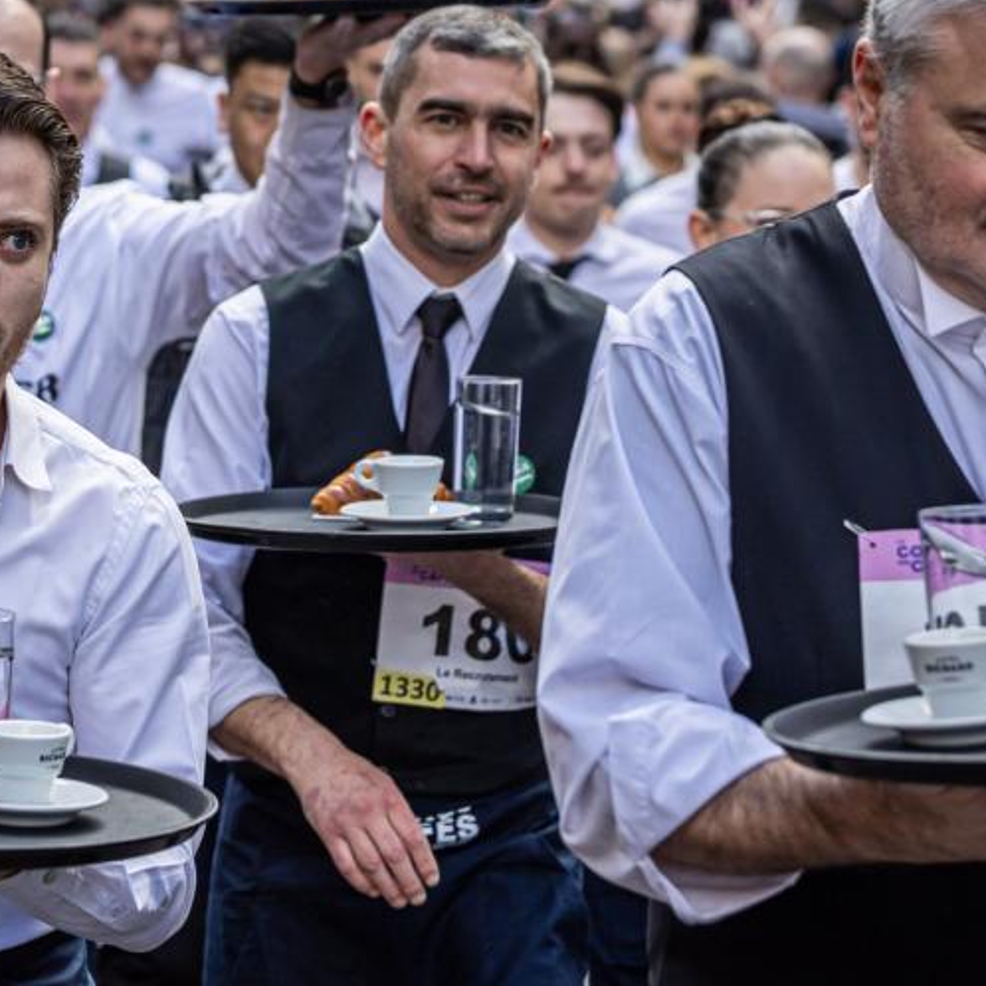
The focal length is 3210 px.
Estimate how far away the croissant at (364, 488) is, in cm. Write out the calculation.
Opposite edges: (311, 500), (449, 493)
Actual span ~ 21.9 cm
Span in the image = sqrt((449 - 311)**2 + (500 - 493)**2) = 138 px
Depth = focal length * actual span / span in the image = 3210 * 21.9 / 138 = 509.4 cm
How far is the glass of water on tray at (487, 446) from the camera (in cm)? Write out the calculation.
Opposite edges: (488, 375), (484, 519)
Actual span ~ 22.9 cm
Span in the image = sqrt((488 - 484)**2 + (519 - 375)**2) = 144 px
Depth = focal length * actual span / span in the image = 3210 * 22.9 / 144 = 510.5 cm
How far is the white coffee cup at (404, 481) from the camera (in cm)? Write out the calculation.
Opposite edges: (355, 473), (443, 473)
Actual span ~ 13.6 cm
Span in the image = 443 - 355 = 88 px
Depth = focal length * actual span / span in the image = 3210 * 13.6 / 88 = 496.1 cm
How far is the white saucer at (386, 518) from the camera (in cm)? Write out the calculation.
Opposite edges: (339, 513), (474, 513)
Actual span ~ 20.8 cm
Span in the image = 474 - 339 = 135 px
Depth = focal length * actual span / span in the image = 3210 * 20.8 / 135 = 494.6 cm
